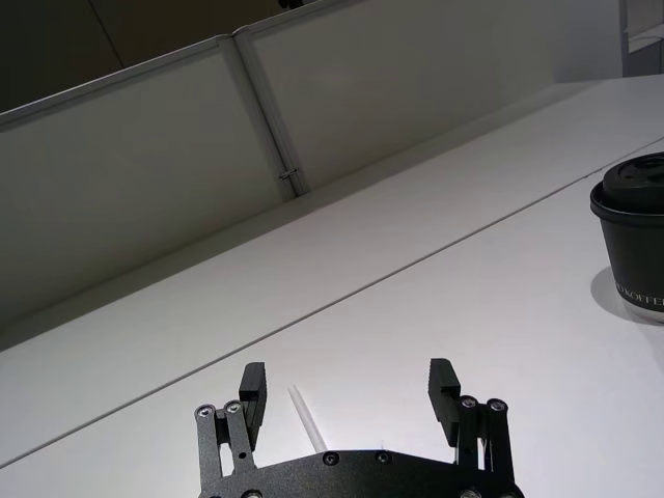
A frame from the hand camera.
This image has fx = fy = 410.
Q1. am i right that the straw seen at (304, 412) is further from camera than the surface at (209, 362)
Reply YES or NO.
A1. NO

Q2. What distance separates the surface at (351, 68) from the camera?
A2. 788 mm

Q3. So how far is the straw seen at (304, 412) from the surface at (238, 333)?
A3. 164 mm

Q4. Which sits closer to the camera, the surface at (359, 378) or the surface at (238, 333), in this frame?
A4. the surface at (359, 378)

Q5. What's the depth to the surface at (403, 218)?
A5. 562 mm

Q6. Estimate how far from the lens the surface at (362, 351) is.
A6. 348 mm

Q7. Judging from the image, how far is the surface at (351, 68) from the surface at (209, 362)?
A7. 618 mm

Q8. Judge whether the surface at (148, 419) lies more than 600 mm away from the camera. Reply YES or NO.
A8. NO

